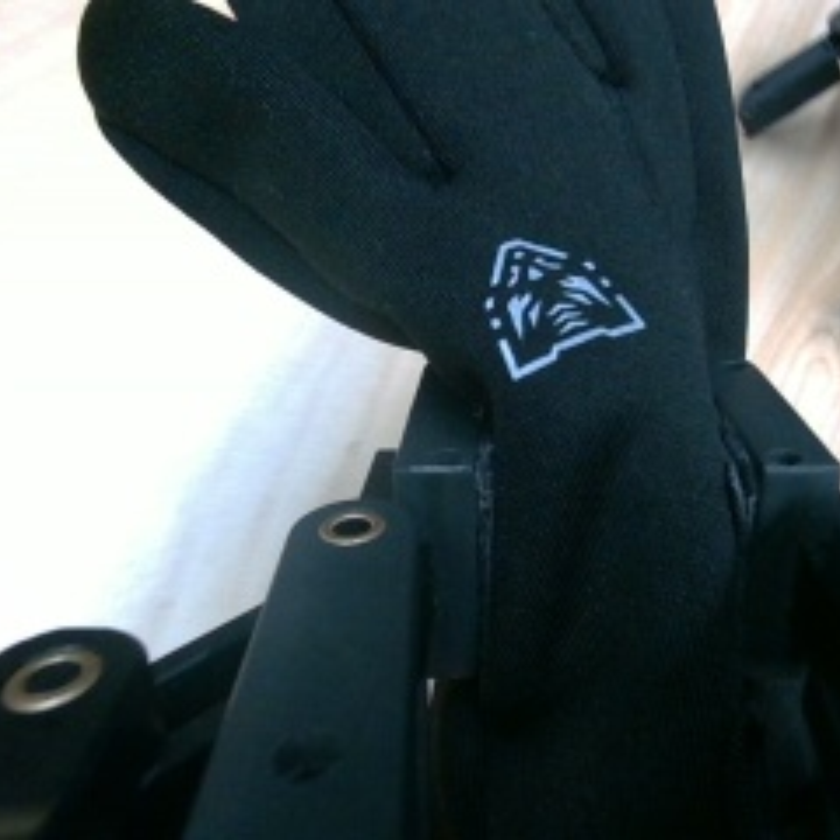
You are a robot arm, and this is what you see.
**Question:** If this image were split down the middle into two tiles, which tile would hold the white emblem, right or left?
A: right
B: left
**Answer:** A: right

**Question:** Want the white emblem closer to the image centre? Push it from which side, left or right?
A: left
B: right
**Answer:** B: right

